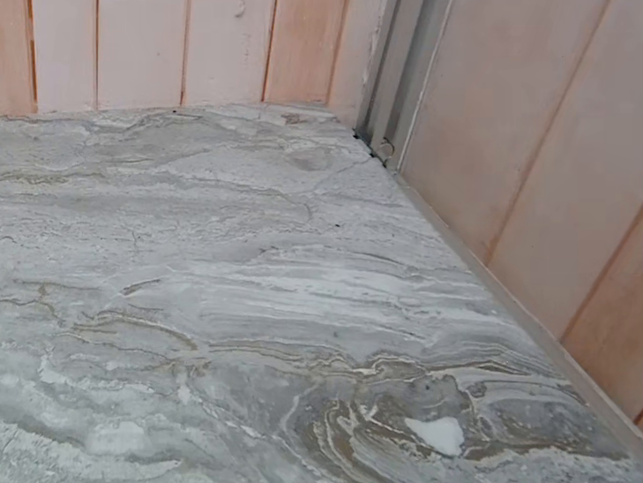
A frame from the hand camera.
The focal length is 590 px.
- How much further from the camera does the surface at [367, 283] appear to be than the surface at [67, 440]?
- Estimated 0.128 m.
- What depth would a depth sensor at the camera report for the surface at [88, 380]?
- Looks like 0.247 m.
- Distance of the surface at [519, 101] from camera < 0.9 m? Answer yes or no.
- Yes.
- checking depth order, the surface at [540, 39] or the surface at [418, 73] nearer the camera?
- Should be the surface at [540, 39].
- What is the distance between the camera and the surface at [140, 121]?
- Around 0.457 m.
